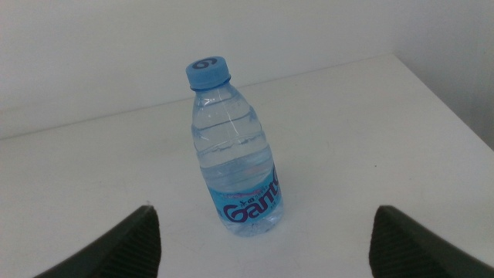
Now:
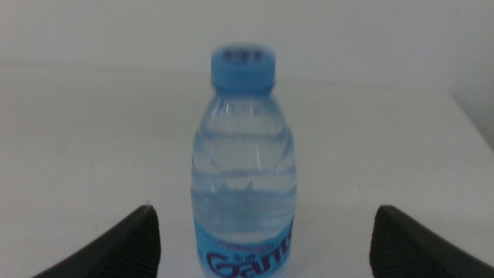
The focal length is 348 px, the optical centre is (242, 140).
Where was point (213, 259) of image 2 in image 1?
[228, 210]
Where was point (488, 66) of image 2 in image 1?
[415, 25]
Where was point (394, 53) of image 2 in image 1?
[336, 38]
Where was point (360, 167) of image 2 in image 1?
[327, 131]
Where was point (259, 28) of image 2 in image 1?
[224, 49]
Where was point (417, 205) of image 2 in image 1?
[374, 145]
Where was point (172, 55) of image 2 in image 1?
[161, 91]
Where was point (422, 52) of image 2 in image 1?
[358, 30]
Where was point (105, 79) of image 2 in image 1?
[112, 124]
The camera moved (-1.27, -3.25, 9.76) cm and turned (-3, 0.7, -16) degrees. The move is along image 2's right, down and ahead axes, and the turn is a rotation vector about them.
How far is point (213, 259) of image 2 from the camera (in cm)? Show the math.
Match in image 1: (228, 210)
Lens distortion: small
With the camera's turn undone = (228, 210) rotated by (3, -0.7, 16) degrees = (208, 184)
Shift in y = 184 - 259 = -75 px
Pixels from centre = 184 - 140 = 44 px
Depth = (focal length · move down - pixels from centre · move ahead) / shift = (348 · (-3.25) - 44 · 9.76) / (-75) = (-1131 - 429.44) / (-75) = -1560.44 / (-75) = 20.8 cm
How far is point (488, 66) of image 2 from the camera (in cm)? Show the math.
Match in image 1: (415, 25)
Lens distortion: small
With the camera's turn undone = (415, 25) rotated by (3, -0.7, 16) degrees = (440, 58)
Shift in x = 440 - 488 = -48 px
Pixels from centre = 440 - 242 = 198 px
Depth = (focal length · move right - pixels from centre · move ahead) / shift = (348 · (-1.27) - 198 · 9.76) / (-48) = (-441.96 - 1932.48) / (-48) = -2374.44 / (-48) = 49.5 cm
